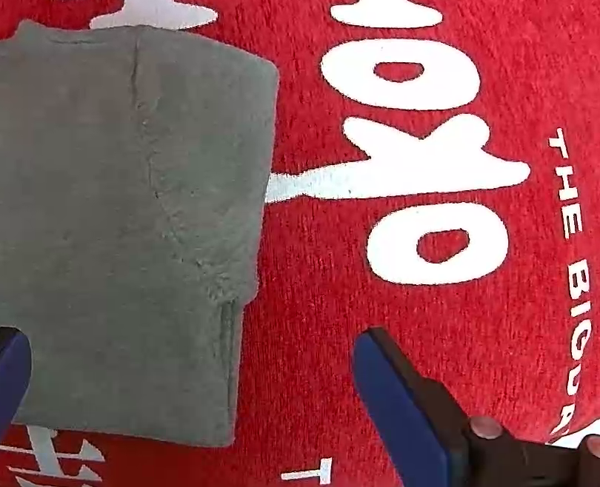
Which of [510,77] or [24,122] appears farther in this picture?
[510,77]

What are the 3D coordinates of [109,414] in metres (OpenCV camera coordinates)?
(-0.108, 0.105, 0.242)

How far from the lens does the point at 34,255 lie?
9.20 inches

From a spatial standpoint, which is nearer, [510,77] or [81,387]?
[81,387]

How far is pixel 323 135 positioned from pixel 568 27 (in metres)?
0.32

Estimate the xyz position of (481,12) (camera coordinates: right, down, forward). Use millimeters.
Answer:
(176, -200, 355)

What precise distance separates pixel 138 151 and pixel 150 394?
5.65 inches

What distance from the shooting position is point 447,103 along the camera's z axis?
0.33 metres

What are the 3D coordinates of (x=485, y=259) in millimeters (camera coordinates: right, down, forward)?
(140, 13, 323)

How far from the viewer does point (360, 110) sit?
1.044 ft

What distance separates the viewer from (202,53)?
26.7 cm

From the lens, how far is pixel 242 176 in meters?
0.26

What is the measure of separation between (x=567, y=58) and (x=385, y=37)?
0.21 meters

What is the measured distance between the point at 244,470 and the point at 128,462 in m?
0.08

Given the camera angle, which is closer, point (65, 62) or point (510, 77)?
point (65, 62)

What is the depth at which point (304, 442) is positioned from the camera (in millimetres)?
305

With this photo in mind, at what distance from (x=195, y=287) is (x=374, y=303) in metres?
0.12

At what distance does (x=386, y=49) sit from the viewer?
32.9 centimetres

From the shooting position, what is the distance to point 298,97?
0.31 metres

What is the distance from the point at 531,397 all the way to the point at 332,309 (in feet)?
0.65

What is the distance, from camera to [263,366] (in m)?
0.29
